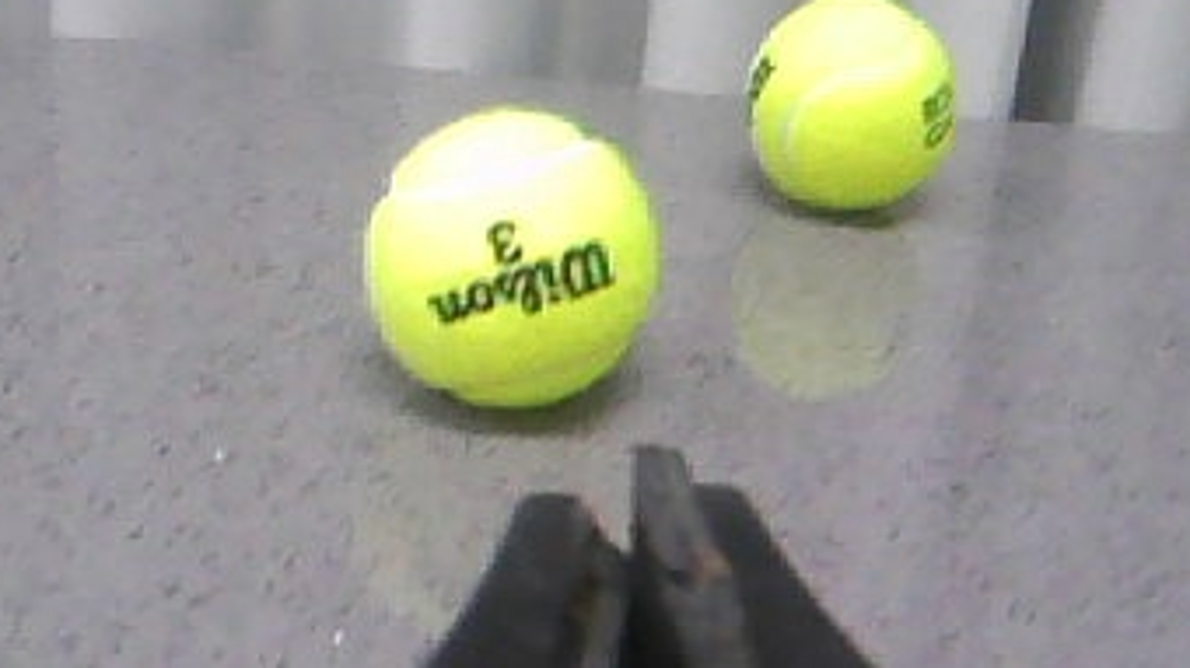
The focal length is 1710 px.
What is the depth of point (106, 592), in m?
0.320
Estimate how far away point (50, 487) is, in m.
0.353
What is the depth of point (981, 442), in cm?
41.2
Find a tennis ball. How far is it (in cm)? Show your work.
Pixel: (516, 229)
Endpoints: (447, 388), (576, 132)
Apparent size = √((576 - 447)² + (388 - 132)²) = 287 px
Real size ≈ 6.5 cm
Distance = focal length · real size / apparent size = 1710 · 6.5 / 287 = 38.7 cm
